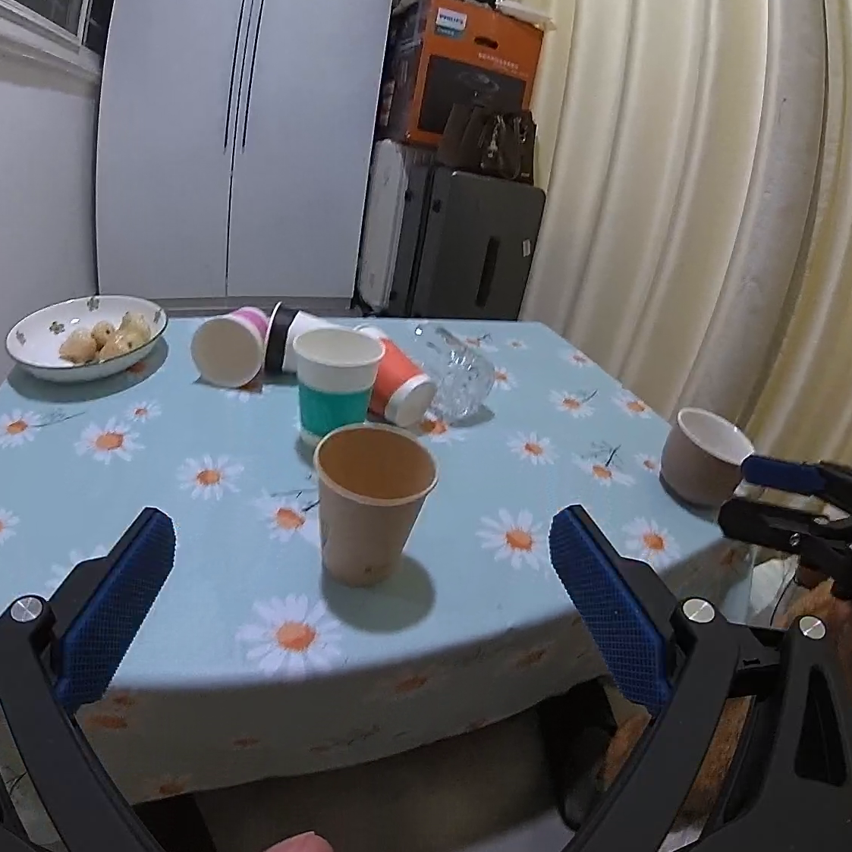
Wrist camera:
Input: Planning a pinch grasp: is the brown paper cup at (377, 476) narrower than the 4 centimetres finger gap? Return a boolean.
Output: false
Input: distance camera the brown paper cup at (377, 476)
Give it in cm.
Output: 29.7 centimetres
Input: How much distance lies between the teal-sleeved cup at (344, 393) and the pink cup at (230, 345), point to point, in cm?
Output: 15.7 centimetres
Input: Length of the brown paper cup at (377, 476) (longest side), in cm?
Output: 10.1 centimetres
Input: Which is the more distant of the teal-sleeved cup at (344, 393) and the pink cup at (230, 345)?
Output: the pink cup
